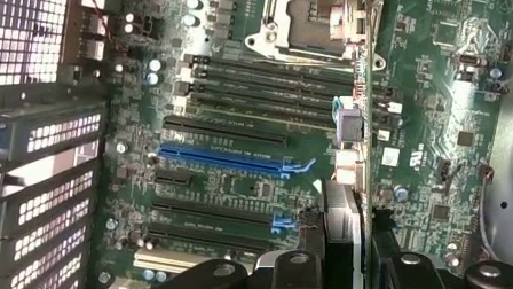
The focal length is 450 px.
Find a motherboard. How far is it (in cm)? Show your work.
Position in the image: (231, 75)
Edges: (108, 68), (494, 128)
Size in pixels = √((494 - 108)² + (128 - 68)²) = 391 px
Real size ≈ 28.7 cm
Depth = focal length × real size / size in pixels = 450 × 28.7 / 391 = 33.0 cm
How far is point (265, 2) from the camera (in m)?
0.324
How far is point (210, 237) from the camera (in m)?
0.336
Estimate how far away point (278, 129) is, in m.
0.332
